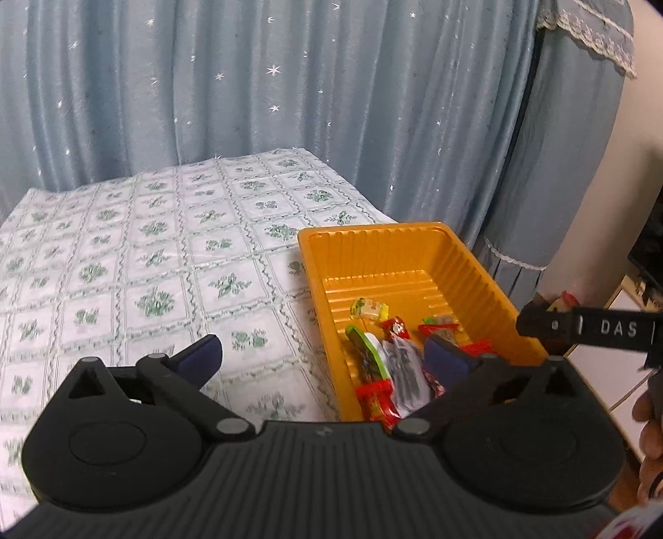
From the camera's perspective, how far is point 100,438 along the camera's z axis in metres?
0.05

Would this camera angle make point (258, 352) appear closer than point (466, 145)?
Yes

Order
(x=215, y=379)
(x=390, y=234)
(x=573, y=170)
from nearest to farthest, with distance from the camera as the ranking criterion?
1. (x=215, y=379)
2. (x=390, y=234)
3. (x=573, y=170)

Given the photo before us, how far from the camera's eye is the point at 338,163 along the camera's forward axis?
38.25 inches

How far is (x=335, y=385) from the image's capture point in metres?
0.22

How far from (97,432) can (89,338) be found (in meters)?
0.33

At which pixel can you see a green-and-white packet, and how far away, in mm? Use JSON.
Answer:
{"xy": [369, 353], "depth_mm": 279}

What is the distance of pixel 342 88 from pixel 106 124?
665mm

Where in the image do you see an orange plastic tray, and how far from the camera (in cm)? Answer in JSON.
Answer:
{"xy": [373, 232], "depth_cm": 39.1}

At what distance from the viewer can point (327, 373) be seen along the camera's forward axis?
0.30 m

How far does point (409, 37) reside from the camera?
0.68 metres

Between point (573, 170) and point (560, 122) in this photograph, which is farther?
point (573, 170)

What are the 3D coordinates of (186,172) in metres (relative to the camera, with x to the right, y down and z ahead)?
(-0.311, -0.204, 0.635)

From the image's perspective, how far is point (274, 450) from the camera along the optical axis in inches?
2.07

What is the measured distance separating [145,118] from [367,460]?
29.92 inches

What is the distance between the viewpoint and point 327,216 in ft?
1.70

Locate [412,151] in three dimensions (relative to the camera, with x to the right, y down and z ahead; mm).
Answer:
(334, -413, 1074)

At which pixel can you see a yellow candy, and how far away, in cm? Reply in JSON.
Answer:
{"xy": [370, 309], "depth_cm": 35.3}

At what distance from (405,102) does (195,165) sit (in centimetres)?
61.5

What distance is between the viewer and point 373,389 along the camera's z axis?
0.25 metres

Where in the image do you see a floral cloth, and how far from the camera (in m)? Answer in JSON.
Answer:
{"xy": [145, 257], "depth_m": 0.402}
